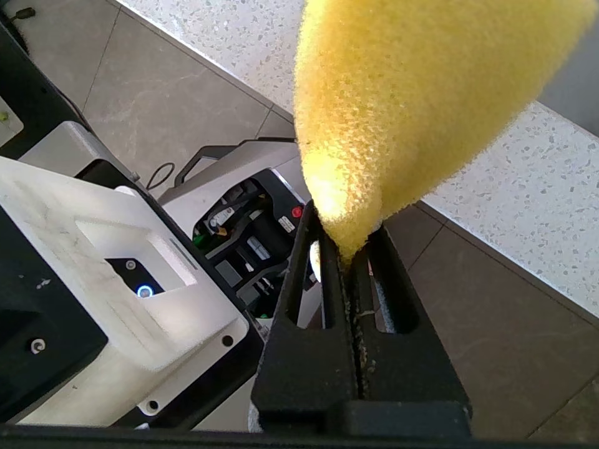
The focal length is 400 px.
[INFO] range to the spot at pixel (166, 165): 160.9 centimeters.
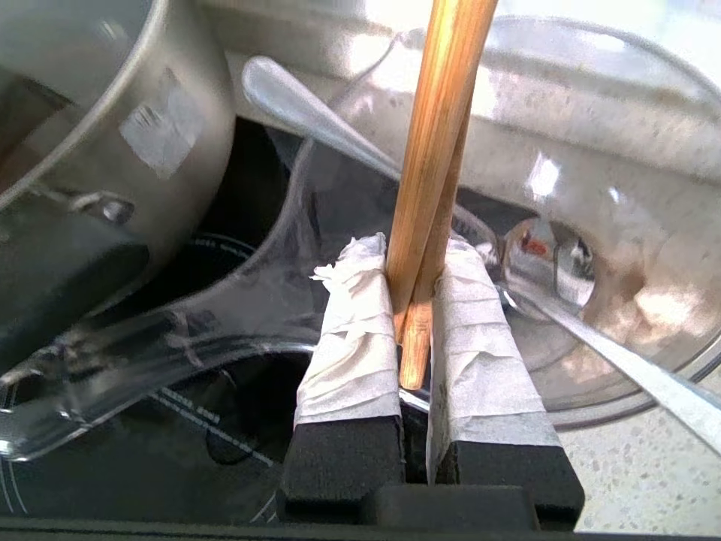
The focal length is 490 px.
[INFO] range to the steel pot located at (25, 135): 30.2 centimeters.
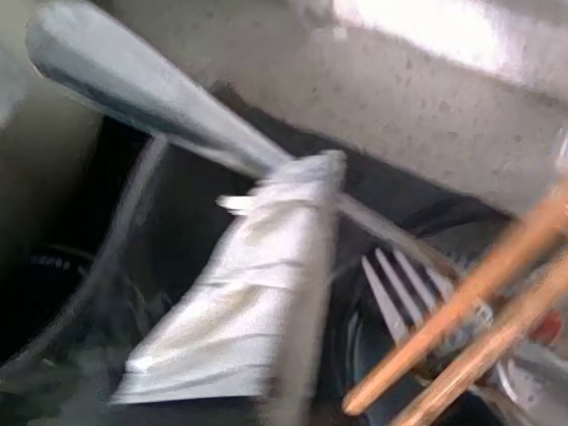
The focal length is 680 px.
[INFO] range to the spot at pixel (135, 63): 16.1 centimeters.
